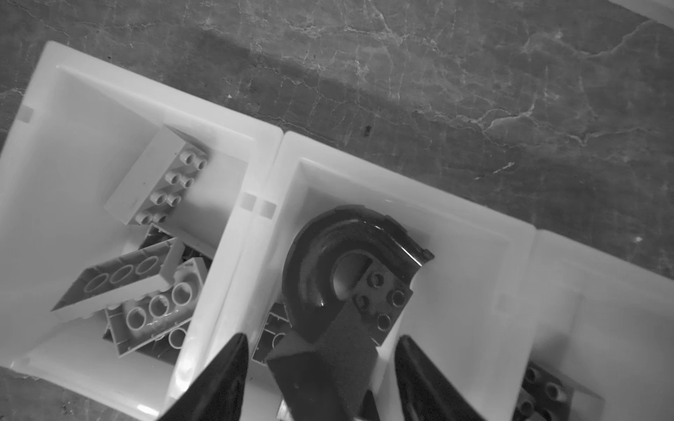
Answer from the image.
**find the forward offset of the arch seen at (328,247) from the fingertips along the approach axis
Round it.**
0.04 m.

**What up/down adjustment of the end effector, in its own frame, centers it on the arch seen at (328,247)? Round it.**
0.02 m up.

